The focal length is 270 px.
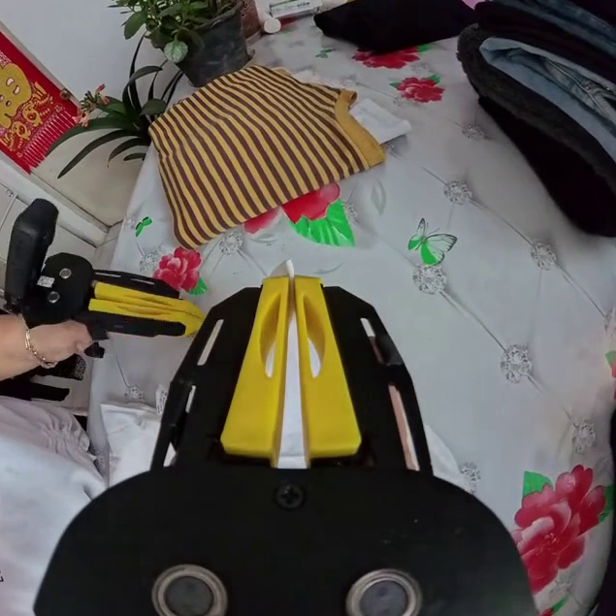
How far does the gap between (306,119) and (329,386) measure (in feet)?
1.002

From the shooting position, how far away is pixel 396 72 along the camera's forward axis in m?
0.312

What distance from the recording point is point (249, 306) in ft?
0.326

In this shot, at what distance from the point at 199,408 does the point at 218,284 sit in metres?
0.224

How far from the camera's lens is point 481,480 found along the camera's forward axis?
0.539 feet

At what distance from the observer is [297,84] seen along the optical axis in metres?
0.302

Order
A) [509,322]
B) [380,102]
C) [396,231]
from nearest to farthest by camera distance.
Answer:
[509,322] < [396,231] < [380,102]

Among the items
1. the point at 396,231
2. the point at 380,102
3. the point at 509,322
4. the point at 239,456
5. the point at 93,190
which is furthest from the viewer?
the point at 93,190

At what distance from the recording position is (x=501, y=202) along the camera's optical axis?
223 millimetres

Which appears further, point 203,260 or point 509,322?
point 203,260

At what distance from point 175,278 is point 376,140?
272 mm

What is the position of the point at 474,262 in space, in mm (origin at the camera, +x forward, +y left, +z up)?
(216, -148, 37)

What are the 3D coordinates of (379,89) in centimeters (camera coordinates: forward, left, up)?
(30.6, -11.0, 30.4)

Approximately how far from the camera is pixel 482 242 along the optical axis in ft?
0.718

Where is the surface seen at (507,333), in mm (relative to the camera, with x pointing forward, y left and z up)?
(193, -164, -23)

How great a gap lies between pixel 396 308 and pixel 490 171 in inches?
7.40

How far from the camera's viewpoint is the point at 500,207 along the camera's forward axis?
0.222 meters

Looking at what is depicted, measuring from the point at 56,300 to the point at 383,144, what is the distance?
354mm

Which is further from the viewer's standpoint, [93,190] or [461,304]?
[93,190]

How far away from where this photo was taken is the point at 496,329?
19.7cm

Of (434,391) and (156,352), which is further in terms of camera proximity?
(156,352)

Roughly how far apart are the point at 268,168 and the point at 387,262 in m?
0.156

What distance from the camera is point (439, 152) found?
25.5 centimetres
